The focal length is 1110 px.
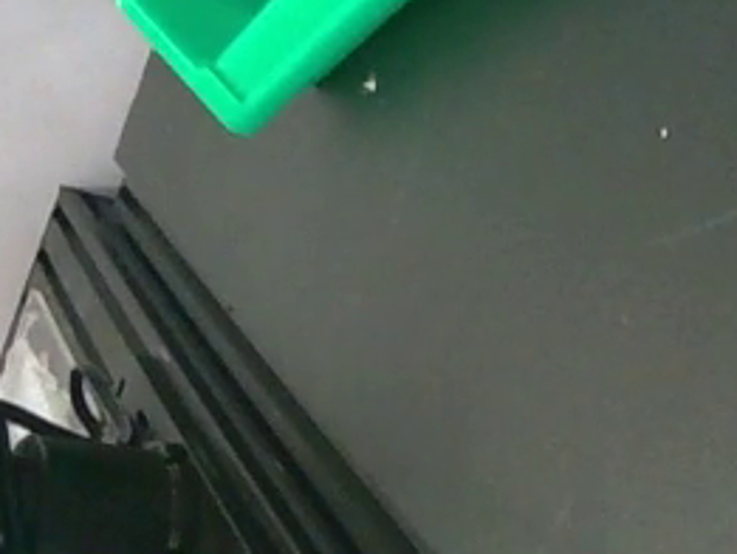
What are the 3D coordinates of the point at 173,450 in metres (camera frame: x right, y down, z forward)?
(-0.076, 0.069, 0.448)

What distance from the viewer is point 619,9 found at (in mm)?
306

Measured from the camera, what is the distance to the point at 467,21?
14.59 inches

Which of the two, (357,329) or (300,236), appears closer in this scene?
(357,329)

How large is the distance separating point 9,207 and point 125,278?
0.519ft

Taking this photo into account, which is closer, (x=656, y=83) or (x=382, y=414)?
(x=656, y=83)

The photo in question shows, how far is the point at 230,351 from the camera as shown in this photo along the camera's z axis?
469mm

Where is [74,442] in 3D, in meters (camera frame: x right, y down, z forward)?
(-0.108, 0.062, 0.424)

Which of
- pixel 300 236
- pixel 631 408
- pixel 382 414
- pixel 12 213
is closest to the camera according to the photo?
pixel 631 408

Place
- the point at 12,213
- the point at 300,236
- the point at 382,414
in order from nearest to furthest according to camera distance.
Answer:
the point at 382,414
the point at 300,236
the point at 12,213

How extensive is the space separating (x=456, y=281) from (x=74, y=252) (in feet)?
1.188

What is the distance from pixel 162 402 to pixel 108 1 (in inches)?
11.70

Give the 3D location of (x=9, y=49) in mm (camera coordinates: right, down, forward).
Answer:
(-203, -130, 661)

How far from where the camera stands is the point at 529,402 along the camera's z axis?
0.992ft

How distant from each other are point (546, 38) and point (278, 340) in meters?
0.165

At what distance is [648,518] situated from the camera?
0.842 ft

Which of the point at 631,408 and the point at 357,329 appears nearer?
the point at 631,408

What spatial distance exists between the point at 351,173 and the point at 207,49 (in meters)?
0.073

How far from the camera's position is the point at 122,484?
0.419 metres

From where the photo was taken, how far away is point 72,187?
703mm

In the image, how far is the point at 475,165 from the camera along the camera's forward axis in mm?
349

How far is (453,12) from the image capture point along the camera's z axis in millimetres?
380

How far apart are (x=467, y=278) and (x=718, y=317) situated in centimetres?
10.1
